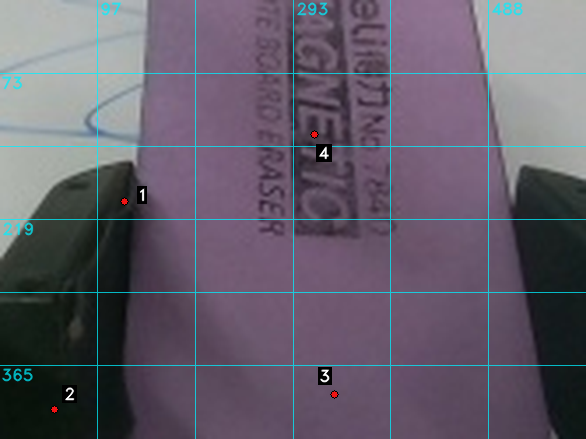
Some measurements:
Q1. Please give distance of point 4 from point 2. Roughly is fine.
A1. around 47 mm

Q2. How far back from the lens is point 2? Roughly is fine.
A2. around 70 mm

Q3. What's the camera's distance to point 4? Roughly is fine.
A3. around 98 mm

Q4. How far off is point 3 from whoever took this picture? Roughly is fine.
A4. around 85 mm

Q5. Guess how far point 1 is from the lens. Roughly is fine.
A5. around 89 mm

